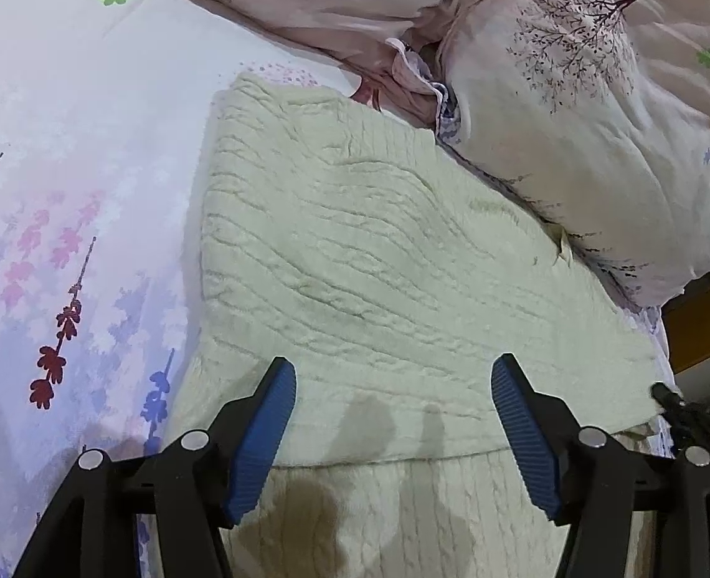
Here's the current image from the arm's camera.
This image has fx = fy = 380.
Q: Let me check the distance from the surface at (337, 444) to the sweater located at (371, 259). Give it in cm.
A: About 8.9 centimetres, straight-line.
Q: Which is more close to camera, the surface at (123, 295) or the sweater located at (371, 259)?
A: That would be the surface at (123, 295).
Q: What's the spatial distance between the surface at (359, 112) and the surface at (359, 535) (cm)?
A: Roughly 23.8 centimetres.
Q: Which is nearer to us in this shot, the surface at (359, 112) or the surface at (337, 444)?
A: The surface at (337, 444) is in front.
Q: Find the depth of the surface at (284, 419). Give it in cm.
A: The depth is 10.5 centimetres.
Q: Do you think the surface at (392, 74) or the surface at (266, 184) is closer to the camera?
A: The surface at (266, 184) is nearer the lens.
